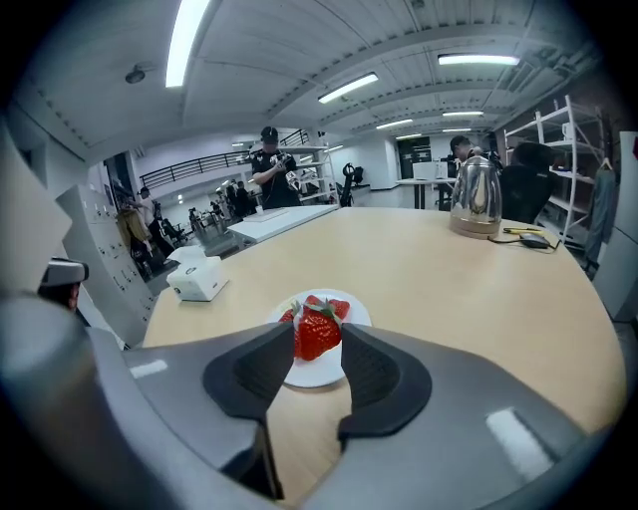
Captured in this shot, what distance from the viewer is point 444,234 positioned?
35.0 cm

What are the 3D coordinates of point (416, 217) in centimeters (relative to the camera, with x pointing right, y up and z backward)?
(36.3, 12.0, -50.6)

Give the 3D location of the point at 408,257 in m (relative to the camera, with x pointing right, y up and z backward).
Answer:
(0.194, -0.018, -0.302)

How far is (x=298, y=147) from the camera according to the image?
10.089 ft

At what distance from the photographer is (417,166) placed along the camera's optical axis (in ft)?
6.112

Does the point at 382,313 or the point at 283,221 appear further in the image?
the point at 283,221

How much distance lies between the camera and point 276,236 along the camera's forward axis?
0.640 metres

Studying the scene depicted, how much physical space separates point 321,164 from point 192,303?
435.9 centimetres

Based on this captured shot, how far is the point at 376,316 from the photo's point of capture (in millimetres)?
196

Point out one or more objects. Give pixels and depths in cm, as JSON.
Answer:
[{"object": "small round white plate", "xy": [311, 371], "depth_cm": 13.7}]

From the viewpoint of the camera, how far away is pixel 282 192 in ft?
4.503

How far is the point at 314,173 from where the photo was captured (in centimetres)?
384.5

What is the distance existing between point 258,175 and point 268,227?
29.24 inches

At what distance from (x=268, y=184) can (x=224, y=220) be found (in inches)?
161.52

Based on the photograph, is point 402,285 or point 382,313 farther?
point 402,285

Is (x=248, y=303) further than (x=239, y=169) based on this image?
No

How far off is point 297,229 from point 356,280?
17.76 inches

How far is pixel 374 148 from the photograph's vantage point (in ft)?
15.127
